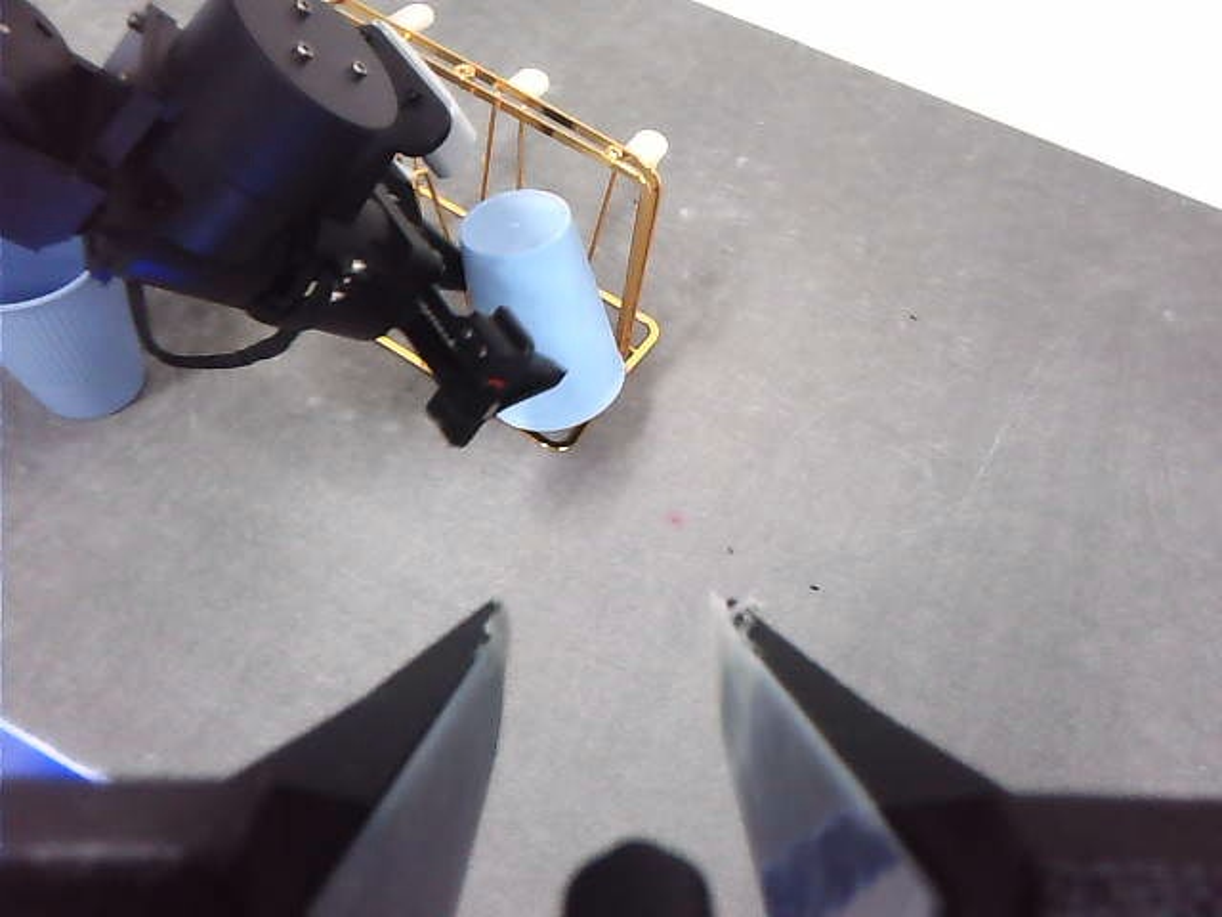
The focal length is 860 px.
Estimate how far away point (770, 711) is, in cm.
10.3
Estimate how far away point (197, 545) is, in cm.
45.3
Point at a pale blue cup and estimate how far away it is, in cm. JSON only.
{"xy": [524, 253], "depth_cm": 38.5}
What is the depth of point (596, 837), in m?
0.41
